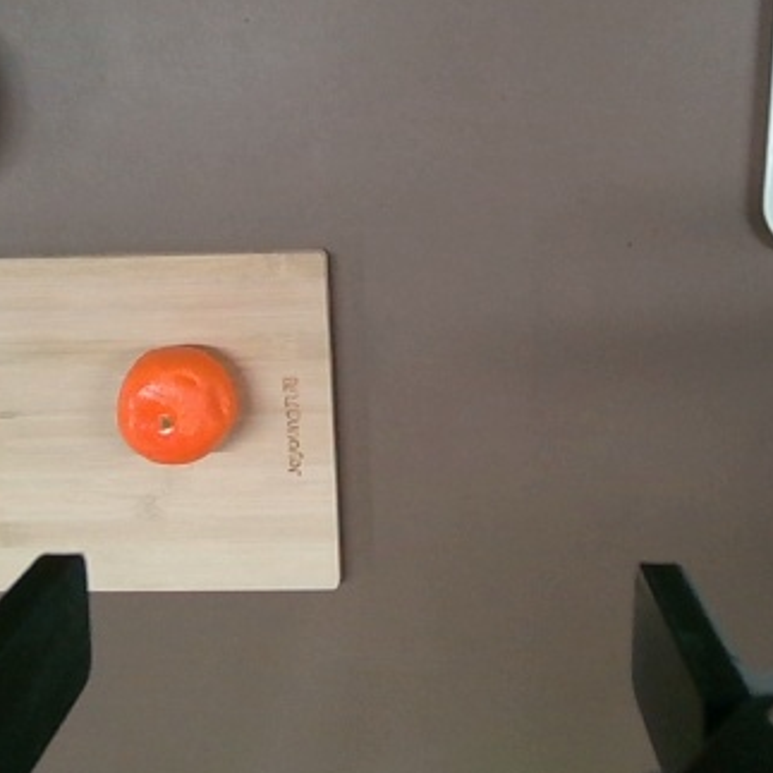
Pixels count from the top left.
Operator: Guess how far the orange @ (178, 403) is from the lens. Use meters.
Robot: Roughly 0.572 m
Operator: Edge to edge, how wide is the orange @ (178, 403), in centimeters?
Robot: Roughly 7.3 cm
